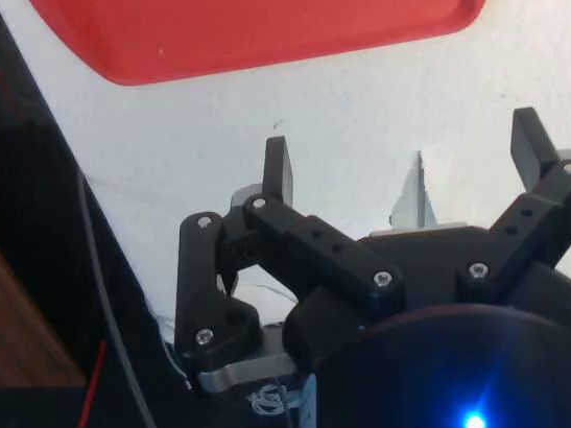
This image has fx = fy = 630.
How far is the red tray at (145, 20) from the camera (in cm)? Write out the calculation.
Real span ≈ 36.9 cm
Edges: (46, 21), (471, 21)
Apparent span = 471 − 46 = 425 px
Depth = focal length × real span / apparent span = 630 × 36.9 / 425 = 54.7 cm
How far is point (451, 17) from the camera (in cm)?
55.8
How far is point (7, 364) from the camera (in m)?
1.17
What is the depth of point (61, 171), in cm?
149.6
